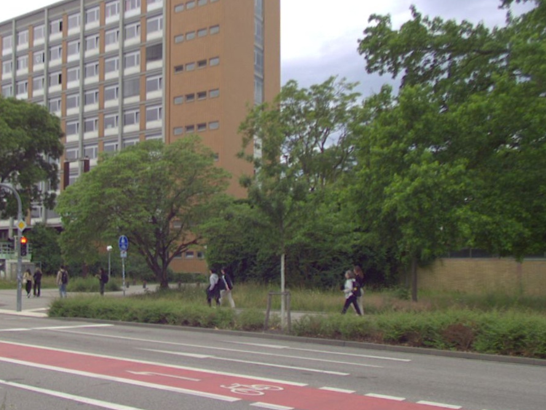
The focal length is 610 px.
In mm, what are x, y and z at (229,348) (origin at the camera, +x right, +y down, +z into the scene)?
(-1000, 3145, 13806)

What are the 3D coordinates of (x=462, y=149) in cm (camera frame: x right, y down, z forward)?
(647, -185, 2373)

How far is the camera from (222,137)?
7004 centimetres

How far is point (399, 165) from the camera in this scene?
2234cm

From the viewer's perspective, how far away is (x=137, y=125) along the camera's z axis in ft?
248

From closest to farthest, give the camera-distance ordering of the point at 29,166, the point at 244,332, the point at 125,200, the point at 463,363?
1. the point at 463,363
2. the point at 244,332
3. the point at 125,200
4. the point at 29,166

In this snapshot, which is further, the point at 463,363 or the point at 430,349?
the point at 430,349

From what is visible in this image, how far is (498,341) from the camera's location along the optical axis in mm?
14310

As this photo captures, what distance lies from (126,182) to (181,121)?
140ft

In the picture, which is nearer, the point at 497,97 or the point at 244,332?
the point at 244,332

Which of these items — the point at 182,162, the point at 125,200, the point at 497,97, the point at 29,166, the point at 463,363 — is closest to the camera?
the point at 463,363

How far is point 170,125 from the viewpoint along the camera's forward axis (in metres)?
73.1

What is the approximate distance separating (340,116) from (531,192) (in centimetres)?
2896

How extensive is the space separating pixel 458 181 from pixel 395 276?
1457 centimetres

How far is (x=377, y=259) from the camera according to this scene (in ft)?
115

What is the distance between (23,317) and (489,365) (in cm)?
1654

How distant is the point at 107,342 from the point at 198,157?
1668 cm

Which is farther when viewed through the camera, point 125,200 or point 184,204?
point 184,204

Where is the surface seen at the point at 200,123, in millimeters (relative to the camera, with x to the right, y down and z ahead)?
(-8524, -9192, 71413)

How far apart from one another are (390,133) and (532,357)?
1035 cm

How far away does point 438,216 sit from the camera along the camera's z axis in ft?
68.5

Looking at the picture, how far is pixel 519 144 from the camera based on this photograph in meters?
26.5

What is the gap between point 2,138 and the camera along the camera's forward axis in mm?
52193
